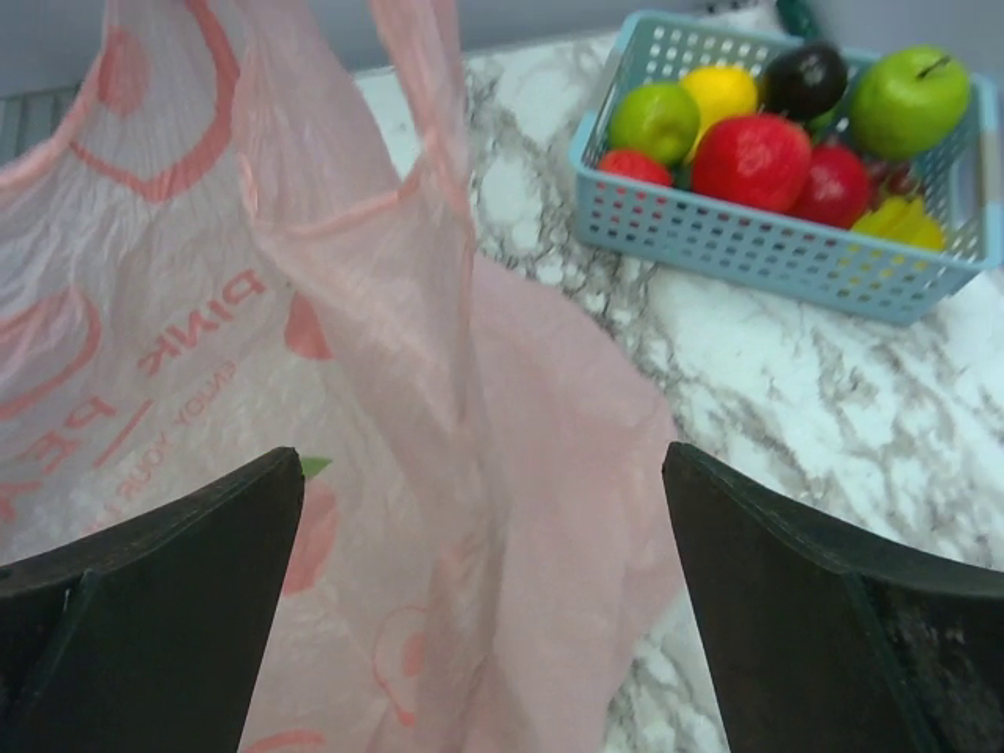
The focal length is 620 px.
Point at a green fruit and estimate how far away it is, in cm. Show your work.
Position in the image: (912, 98)
Endpoints: (888, 57), (930, 148)
Apparent size = √((930 − 888)² + (148 − 57)²) = 100 px
True size ≈ 7.7 cm
Distance = focal length × true size ÷ apparent size = 620 × 7.7 ÷ 100 = 47.7 cm
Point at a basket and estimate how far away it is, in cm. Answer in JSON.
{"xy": [852, 273], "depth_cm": 43.4}
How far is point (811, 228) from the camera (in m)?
0.410
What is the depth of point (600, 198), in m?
0.454
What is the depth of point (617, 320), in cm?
47.4
